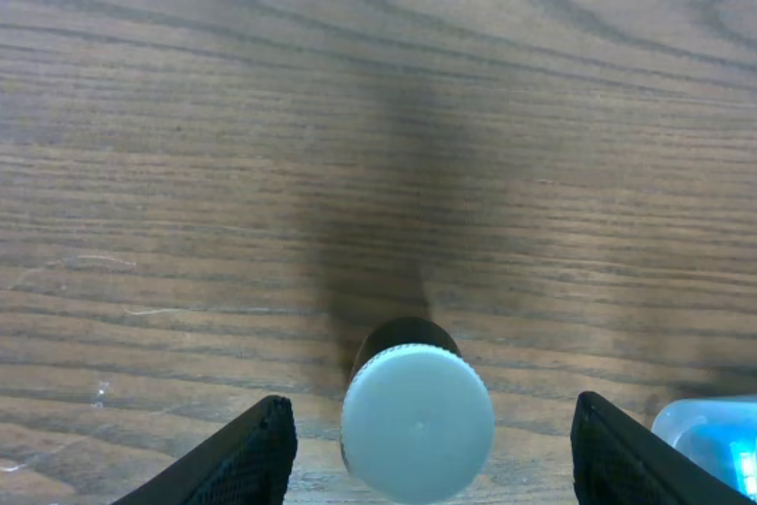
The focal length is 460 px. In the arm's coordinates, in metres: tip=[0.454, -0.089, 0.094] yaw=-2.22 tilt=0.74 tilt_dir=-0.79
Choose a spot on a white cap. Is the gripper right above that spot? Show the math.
White cap: pixel (416, 423)
Where the gripper would land: (417, 417)
Offset right in the image ≈ -0.001 m
Offset up in the image ≈ 0.000 m
Image right, in the arm's axes = (cos(yaw), sin(yaw)) = (cos(-2.22), sin(-2.22)) = (-0.605, -0.797)
Image up, in the arm's axes = (-sin(yaw), cos(yaw)) = (0.797, -0.605)
Move = offset right · image right + offset up · image up = -0.001 · (-0.605, -0.797) + 0.000 · (0.797, -0.605) = (0.001, 0.001) m
Target = tip + move = (0.454, -0.089) + (0.001, 0.001) = (0.455, -0.088) m
Length of the move = √(0.001² + 0.001²) = 0.001 m
Lined up (within 0.02 m)? 0.001 < 0.02, so yes
